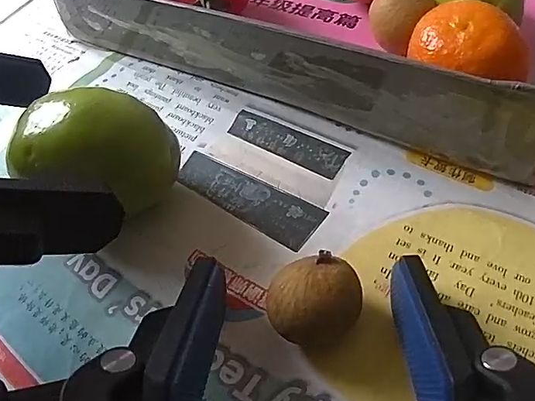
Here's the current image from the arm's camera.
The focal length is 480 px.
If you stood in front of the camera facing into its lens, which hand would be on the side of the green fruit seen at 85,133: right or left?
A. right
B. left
A
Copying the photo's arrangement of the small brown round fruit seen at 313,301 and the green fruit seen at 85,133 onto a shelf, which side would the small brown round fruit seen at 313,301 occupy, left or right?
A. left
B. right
B
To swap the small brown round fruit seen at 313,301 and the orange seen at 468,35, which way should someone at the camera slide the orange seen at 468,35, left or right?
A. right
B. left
B
